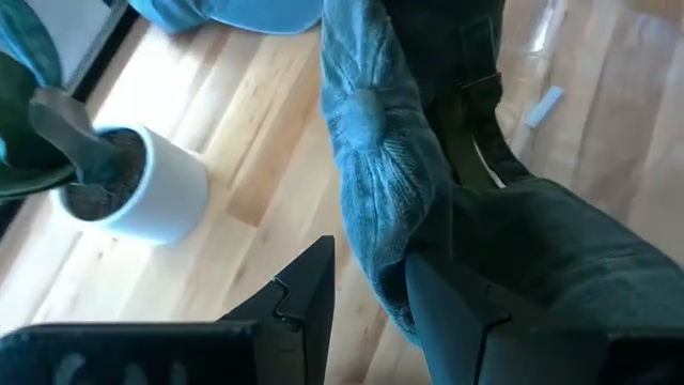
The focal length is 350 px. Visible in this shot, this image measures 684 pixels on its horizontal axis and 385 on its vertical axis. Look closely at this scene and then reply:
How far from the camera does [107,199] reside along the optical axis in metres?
0.267

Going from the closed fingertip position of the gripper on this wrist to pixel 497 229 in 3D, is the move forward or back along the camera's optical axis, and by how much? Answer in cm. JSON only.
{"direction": "forward", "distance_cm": 3.5}

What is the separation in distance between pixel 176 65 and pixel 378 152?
0.375 m

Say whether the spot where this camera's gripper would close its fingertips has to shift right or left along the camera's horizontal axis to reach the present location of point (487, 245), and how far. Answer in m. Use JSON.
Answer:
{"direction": "right", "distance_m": 0.049}

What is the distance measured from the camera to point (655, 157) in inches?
9.98

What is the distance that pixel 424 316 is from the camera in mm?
88

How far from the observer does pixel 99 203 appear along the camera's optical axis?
10.56 inches

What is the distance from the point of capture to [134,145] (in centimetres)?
27.4

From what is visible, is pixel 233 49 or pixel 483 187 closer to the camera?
pixel 483 187

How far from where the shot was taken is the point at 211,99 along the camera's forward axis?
36.5cm

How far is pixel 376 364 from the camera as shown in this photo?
0.835 ft

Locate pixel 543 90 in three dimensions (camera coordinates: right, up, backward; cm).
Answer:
(16.7, 8.8, -28.8)

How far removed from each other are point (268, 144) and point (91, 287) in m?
0.219

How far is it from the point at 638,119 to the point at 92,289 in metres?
0.496

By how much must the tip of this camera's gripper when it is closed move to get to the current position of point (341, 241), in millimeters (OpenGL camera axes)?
(-13, -19, -179)

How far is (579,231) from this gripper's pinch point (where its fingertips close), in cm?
8.5

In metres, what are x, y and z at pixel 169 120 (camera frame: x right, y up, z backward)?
(-0.188, 0.080, -0.369)

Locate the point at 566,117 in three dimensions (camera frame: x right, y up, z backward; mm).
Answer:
(180, 63, -277)

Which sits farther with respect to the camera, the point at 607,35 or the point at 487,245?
the point at 607,35

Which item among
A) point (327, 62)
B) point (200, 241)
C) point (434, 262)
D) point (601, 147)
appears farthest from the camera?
point (200, 241)

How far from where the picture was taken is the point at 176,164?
11.51 inches

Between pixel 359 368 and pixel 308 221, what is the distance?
4.80 inches

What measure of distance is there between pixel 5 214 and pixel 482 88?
1.634 ft

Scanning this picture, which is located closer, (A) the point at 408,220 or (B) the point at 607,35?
(A) the point at 408,220

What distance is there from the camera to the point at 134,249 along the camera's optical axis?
33.1 centimetres

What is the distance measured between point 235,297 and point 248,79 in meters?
0.219

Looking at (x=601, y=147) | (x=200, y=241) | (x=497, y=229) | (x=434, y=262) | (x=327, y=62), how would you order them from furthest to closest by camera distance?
(x=200, y=241) > (x=601, y=147) > (x=497, y=229) > (x=327, y=62) > (x=434, y=262)
